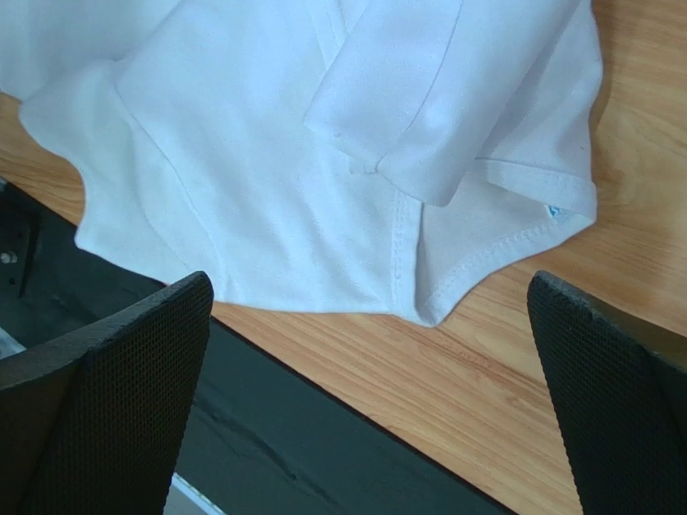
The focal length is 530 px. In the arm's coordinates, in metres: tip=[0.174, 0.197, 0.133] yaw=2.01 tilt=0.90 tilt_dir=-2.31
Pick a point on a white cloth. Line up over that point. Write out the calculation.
White cloth: at (226, 37)
Spot straight below the gripper: (483, 235)
Error right in the picture ≈ -0.151 m
Error up in the picture ≈ 0.111 m
Picture right, in the arm's axes = (cos(yaw), sin(yaw)) = (cos(2.01), sin(2.01)) = (-0.425, 0.905)
Picture up, in the arm's axes = (-sin(yaw), cos(yaw)) = (-0.905, -0.425)
Move = error right × picture right + error up × picture up = -0.151 × (-0.425, 0.905) + 0.111 × (-0.905, -0.425) = (-0.036, -0.184) m
Goal = tip + move = (0.174, 0.197) + (-0.036, -0.184) = (0.138, 0.013) m
Length of the move = √((-0.036)² + (-0.184)²) = 0.187 m
Already lined up (within 0.02 m)? 0.187 ≥ 0.02, so no
